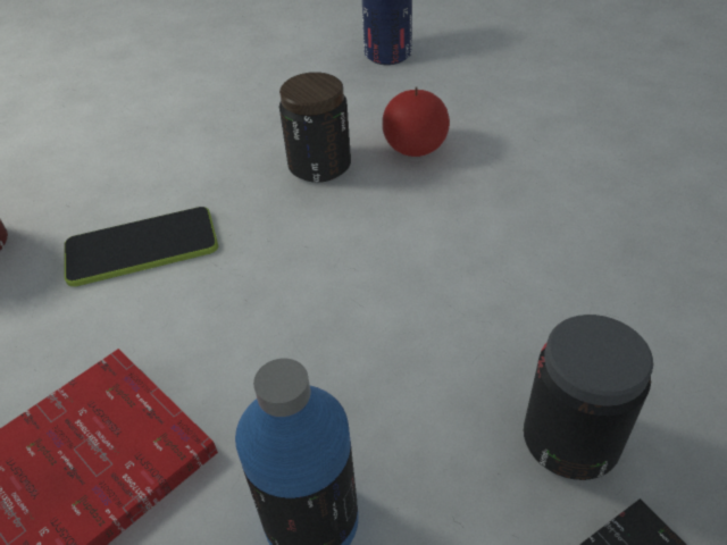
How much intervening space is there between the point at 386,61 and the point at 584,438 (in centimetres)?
64.8

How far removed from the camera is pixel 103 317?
63.7cm

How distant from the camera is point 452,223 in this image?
711mm

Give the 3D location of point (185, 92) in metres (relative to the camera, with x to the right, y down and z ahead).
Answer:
(-0.244, -0.248, 0.926)

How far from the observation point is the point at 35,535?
18.57 inches

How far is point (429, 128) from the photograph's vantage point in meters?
0.748

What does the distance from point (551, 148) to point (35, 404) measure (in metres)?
0.605

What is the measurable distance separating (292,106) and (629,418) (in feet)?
1.475

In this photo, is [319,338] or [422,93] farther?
[422,93]

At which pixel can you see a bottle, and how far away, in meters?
(298, 459), 0.378 meters

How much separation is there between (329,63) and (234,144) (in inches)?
8.92

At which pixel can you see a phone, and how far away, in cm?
(139, 245), 69.4 cm

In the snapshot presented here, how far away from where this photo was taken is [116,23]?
3.584 ft

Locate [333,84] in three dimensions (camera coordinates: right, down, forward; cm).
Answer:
(-3.2, -20.1, 72.1)

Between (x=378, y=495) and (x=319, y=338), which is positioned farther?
(x=319, y=338)

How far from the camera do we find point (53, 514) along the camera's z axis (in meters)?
0.482

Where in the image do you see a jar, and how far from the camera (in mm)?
(315, 126), 711 mm

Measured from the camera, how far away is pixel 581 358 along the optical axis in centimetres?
44.2

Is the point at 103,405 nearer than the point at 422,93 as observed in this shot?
Yes

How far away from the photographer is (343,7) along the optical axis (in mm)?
1097
